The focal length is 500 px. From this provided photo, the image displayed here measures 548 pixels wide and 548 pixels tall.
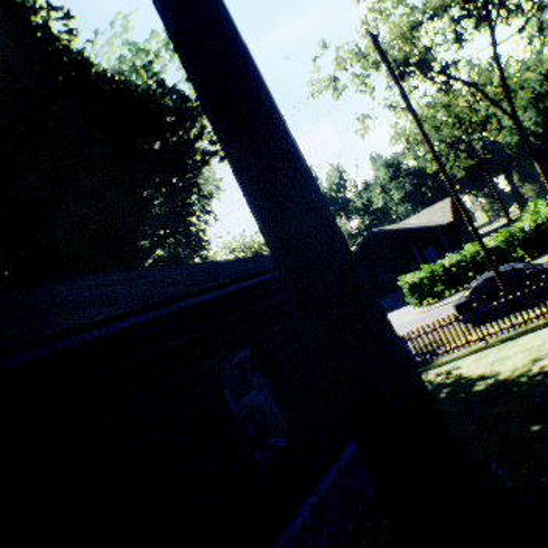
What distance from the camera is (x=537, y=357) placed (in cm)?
1229

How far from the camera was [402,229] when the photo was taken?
40.7m

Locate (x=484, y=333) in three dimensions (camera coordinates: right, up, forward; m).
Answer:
(6.91, -1.91, 15.98)

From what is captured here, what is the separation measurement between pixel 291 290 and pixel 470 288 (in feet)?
51.8

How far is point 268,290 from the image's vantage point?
9.55 m

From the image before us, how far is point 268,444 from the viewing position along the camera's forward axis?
1082cm

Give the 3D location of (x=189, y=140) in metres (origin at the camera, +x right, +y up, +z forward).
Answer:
(-3.43, 5.53, 20.39)

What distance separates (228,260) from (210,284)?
4493mm

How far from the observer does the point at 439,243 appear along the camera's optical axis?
4474 cm

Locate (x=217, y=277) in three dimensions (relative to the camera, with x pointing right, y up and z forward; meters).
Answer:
(-0.76, -0.03, 6.97)

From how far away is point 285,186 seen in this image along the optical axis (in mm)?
4923

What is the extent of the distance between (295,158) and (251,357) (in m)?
4.14

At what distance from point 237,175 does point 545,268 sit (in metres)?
16.1

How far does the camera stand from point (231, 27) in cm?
508

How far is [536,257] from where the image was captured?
1128 inches

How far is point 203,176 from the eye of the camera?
27.8 m
